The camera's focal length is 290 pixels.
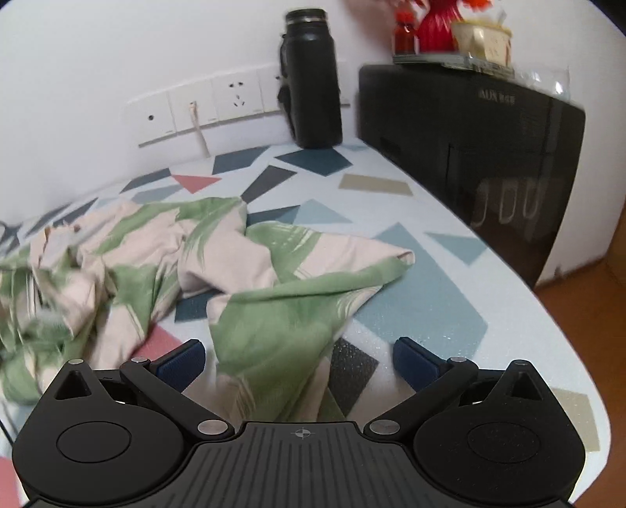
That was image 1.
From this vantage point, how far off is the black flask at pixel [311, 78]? 39.9 centimetres
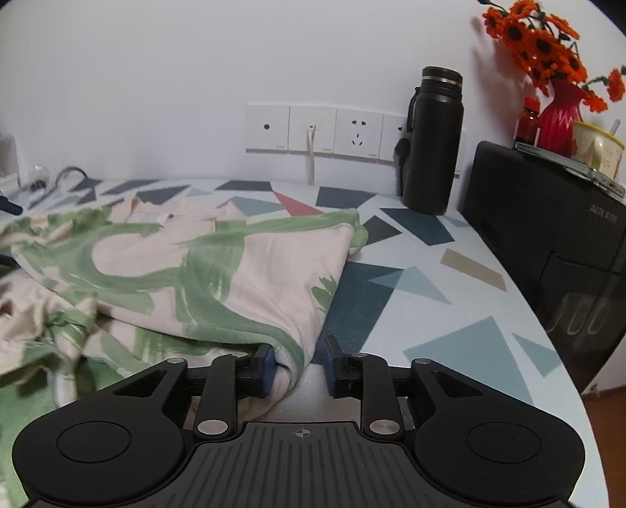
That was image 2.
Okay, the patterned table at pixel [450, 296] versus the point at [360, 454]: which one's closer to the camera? the point at [360, 454]
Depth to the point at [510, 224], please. 33.7 centimetres
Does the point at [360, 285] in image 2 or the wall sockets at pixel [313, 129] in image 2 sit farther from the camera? the wall sockets at pixel [313, 129] in image 2
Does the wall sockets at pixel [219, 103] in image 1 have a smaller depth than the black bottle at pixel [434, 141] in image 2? no
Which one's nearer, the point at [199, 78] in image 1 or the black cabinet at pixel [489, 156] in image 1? the black cabinet at pixel [489, 156] in image 1
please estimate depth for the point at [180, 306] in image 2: 16.8 centimetres
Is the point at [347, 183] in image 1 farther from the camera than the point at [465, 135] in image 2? no
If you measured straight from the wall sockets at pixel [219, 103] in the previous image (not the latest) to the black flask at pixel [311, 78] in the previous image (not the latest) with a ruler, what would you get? 19.0 centimetres
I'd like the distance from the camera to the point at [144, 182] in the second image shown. 58.0 centimetres
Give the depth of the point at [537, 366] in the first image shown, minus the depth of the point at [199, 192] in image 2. -37.5 centimetres
